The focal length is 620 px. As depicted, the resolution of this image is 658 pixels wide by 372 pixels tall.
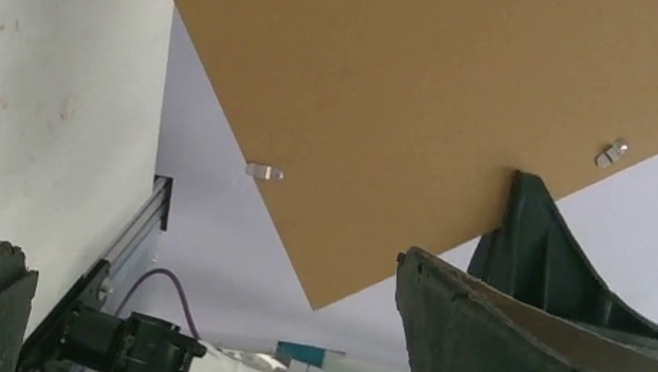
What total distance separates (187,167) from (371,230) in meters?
0.586

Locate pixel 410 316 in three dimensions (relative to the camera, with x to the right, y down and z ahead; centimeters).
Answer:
(1.7, 2.9, 14.2)

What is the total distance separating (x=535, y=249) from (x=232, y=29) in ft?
0.688

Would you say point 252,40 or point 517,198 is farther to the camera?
point 517,198

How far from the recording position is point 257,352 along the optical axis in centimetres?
104.3

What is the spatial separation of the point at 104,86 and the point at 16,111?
153 millimetres

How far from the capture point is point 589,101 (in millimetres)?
373

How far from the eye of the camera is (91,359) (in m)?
0.629

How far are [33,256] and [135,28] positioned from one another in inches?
10.15

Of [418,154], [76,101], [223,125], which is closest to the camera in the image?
[418,154]

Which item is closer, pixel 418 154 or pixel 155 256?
pixel 418 154

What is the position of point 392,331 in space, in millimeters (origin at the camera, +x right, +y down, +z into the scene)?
(94, 224, 989)

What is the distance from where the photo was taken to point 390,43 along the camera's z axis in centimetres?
34.6

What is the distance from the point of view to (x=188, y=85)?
83.0cm

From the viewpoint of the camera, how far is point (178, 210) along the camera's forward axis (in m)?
0.931

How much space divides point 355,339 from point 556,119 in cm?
70.0

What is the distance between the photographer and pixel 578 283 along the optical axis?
0.381 meters

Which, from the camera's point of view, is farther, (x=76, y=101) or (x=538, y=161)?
(x=76, y=101)

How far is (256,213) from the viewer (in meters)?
0.914

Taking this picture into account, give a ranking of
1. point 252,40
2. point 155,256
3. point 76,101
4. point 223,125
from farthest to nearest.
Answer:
point 155,256
point 223,125
point 76,101
point 252,40

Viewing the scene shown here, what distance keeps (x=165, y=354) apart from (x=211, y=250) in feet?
1.134

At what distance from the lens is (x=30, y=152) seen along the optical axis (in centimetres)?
47.9

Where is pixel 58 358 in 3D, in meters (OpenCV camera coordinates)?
(-0.291, 0.186, 0.631)
